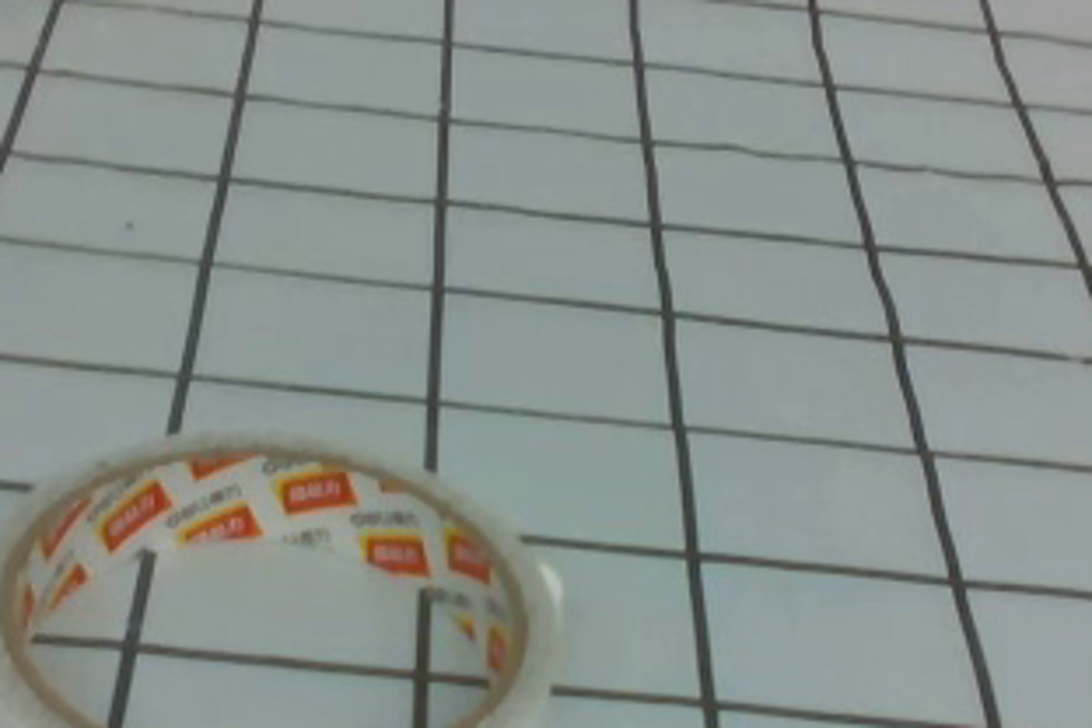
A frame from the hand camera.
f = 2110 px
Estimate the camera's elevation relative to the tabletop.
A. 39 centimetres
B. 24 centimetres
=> B
